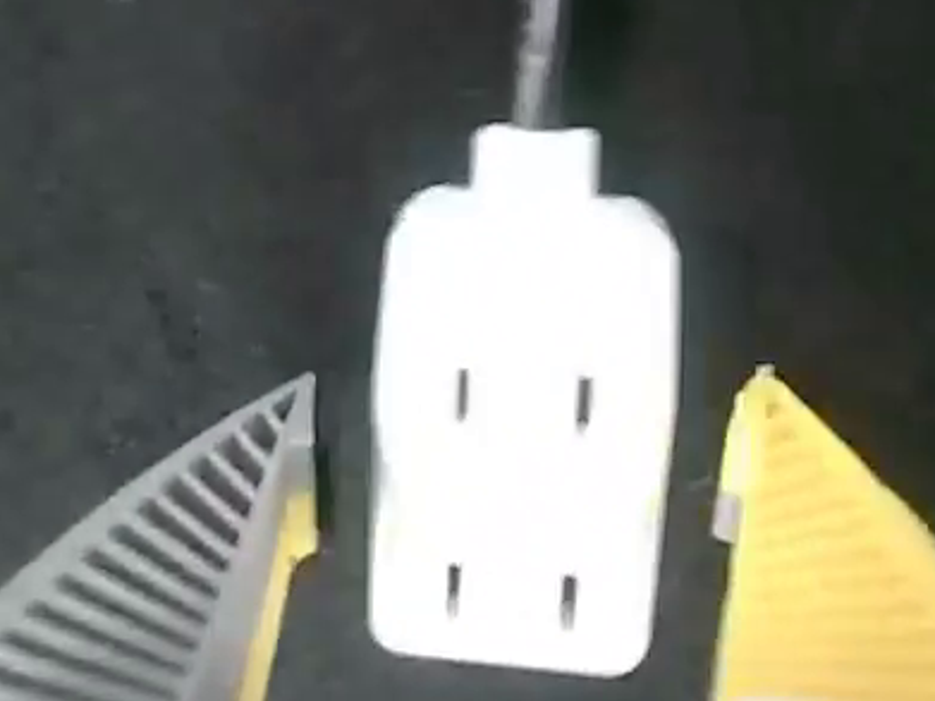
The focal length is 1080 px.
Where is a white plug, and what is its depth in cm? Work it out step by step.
Position in the image: (524, 350)
Edge pixels: (500, 664), (548, 132)
Span in pixels = √((548 − 500)² + (664 − 132)²) = 534 px
Real span ≈ 5.3 cm
Distance from the camera = focal length × real span / span in pixels = 1080 × 5.3 / 534 = 10.7 cm
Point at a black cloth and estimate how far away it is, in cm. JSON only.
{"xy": [15, 194], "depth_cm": 13.3}
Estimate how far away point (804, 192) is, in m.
0.123
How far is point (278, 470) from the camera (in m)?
0.108
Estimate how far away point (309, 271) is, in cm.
13.1
